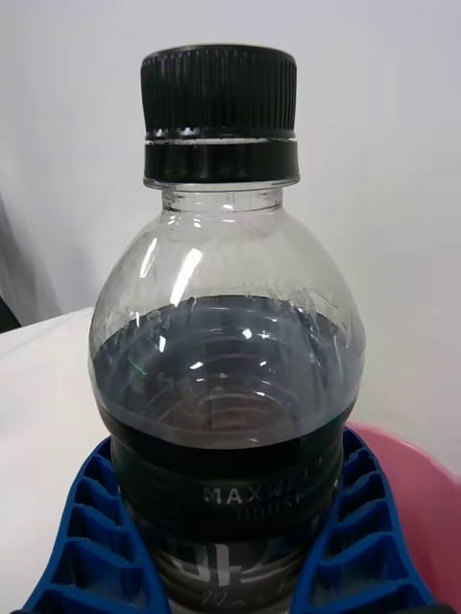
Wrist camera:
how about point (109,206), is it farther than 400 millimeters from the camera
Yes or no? Yes.
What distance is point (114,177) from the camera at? 77.0 centimeters.
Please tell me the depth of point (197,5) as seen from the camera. 46.0 centimeters.
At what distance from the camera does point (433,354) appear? 34.9 centimeters.
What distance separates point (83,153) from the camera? 86.2 centimeters.
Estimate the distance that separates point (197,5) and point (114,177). 38.0 centimeters.
